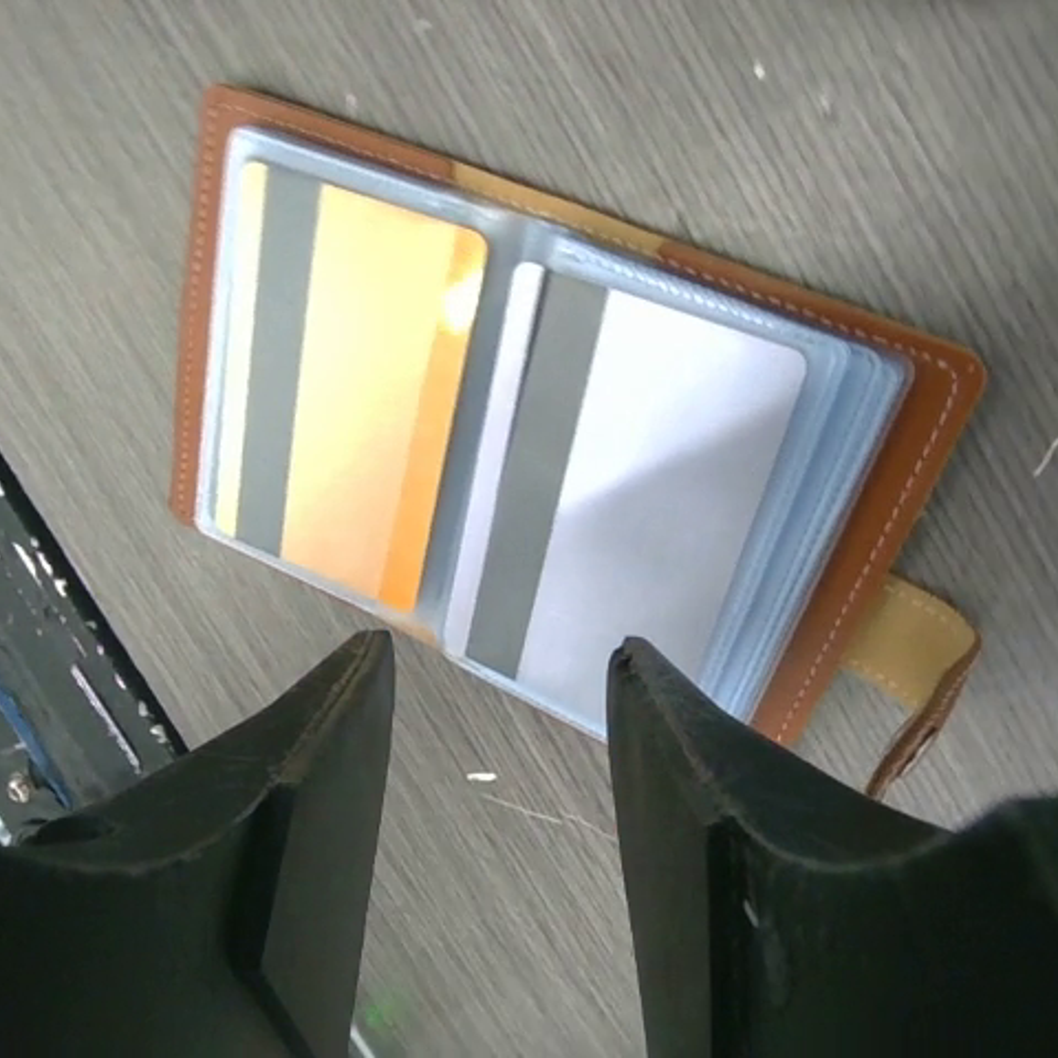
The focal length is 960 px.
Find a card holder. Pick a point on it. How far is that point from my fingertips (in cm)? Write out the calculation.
Where the fingertips would meet: at (493, 656), depth ≈ 14.9 cm
Card holder: at (567, 439), depth ≈ 17.8 cm
Forward = object depth − fingertip depth = 17.8 − 14.9 = 2.9 cm
Right of the fingertips ≈ 1.3 cm
Down from the fingertips ≈ -3.7 cm
Straight-line distance = √(forward² + right² + down²) = √(2.9² + 1.3² + (-3.7)²) = 4.9 cm
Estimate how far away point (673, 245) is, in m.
0.165
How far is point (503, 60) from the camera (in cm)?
16.9
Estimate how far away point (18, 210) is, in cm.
23.6
